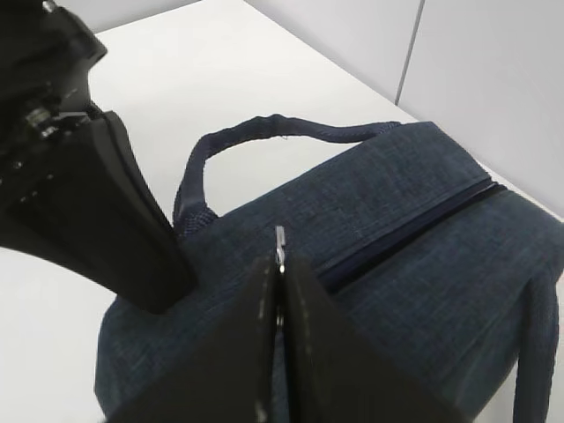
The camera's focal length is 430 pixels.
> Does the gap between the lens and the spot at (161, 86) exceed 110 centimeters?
No
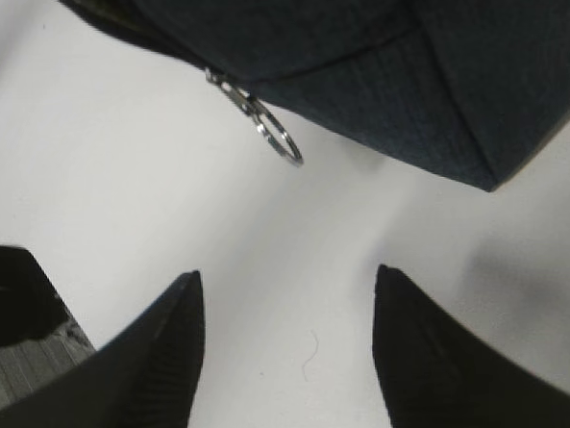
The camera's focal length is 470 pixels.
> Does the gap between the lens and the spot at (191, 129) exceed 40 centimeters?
No
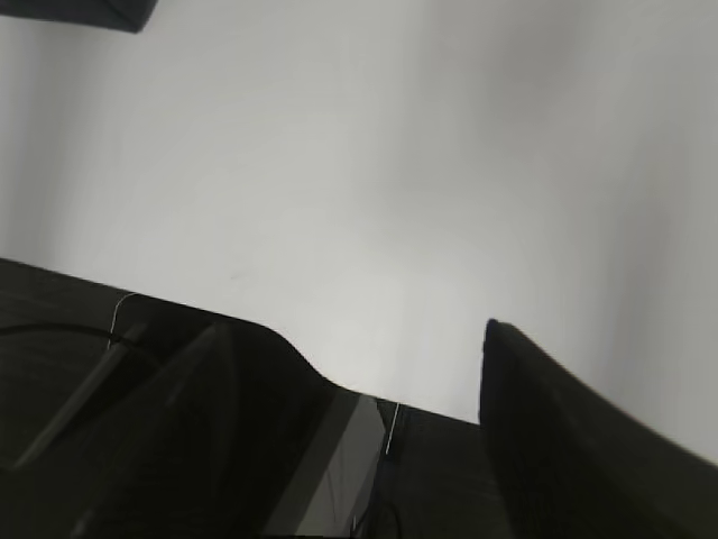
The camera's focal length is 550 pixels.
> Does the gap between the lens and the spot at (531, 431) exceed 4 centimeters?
Yes
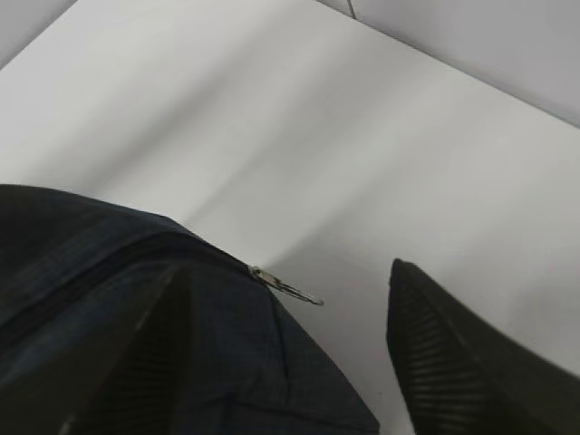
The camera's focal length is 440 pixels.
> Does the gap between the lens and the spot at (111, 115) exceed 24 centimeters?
Yes
